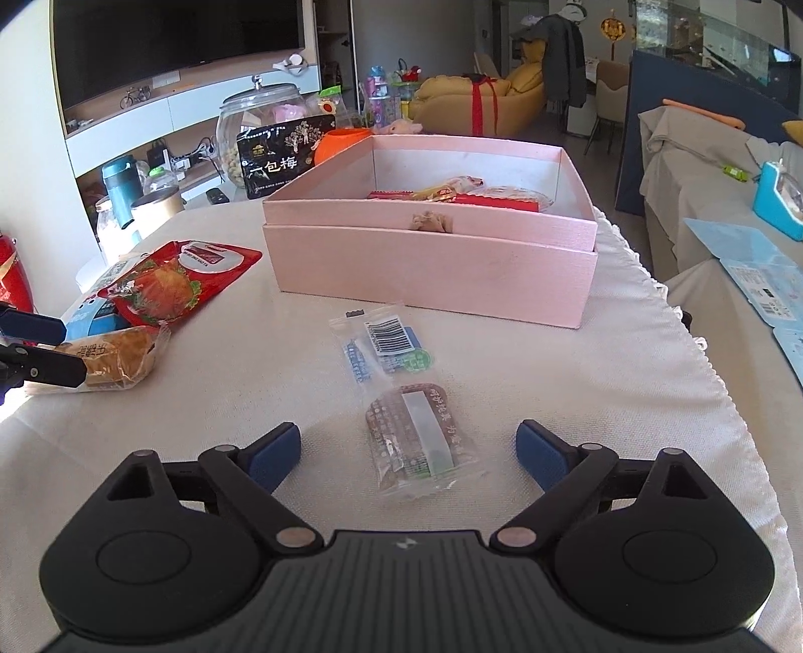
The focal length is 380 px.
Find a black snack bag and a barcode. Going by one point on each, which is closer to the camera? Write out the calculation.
Black snack bag: at (274, 152), depth ≈ 73.8 cm
Barcode: at (389, 336), depth ≈ 20.5 cm
Depths: 20.5 < 73.8
Closer: barcode
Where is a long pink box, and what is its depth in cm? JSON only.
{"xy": [525, 266], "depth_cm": 18.6}
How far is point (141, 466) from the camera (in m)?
0.070
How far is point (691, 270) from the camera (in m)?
0.558
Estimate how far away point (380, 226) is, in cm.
19.6
